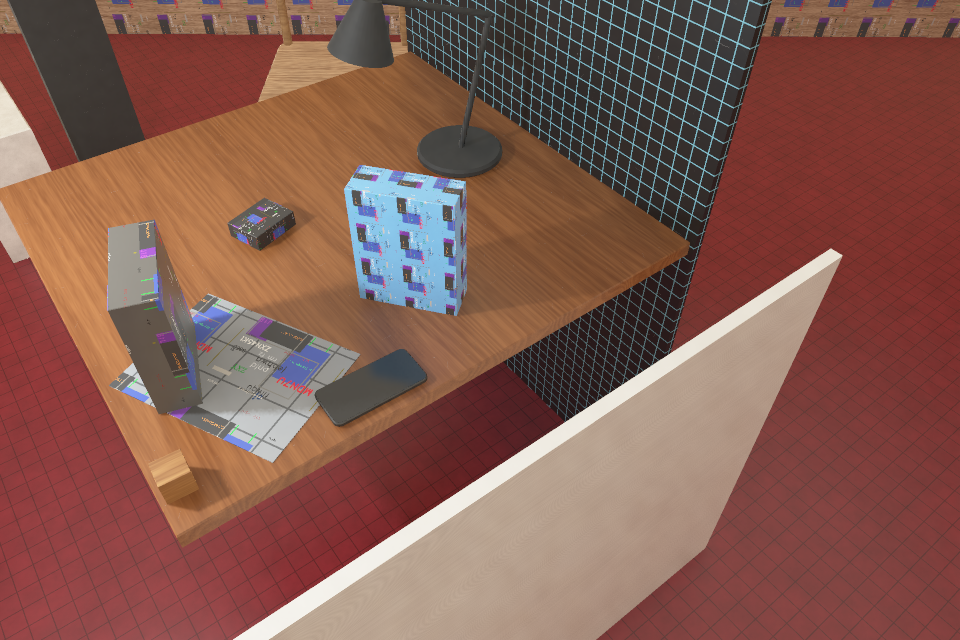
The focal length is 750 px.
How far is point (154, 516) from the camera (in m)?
1.766
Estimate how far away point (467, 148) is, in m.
1.460
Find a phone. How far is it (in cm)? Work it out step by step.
Pixel: (370, 387)
Edge pixels: (324, 410), (417, 364)
Size in the image = sqrt((417 - 324)^2 + (410 - 364)^2) = 104 px
Physical size: about 14.7 cm
Distance = focal length * physical size / size in the image = 750 * 14.7 / 104 = 106.0 cm
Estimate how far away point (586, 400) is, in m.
1.825
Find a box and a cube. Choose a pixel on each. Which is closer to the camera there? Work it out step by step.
Box: pixel (261, 223), depth: about 127.6 cm
Cube: pixel (173, 476), depth: about 91.8 cm
Comparison: 91.8 < 127.6
Closer: cube
